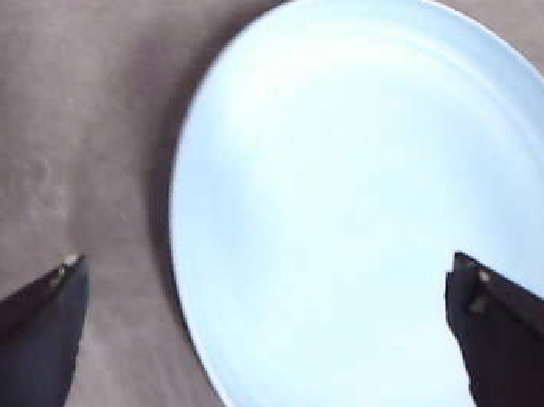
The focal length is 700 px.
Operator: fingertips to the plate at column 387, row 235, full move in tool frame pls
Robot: 5.0 centimeters right; 7.1 centimeters down; 14.7 centimeters forward
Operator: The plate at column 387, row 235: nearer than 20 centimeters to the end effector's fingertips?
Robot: yes
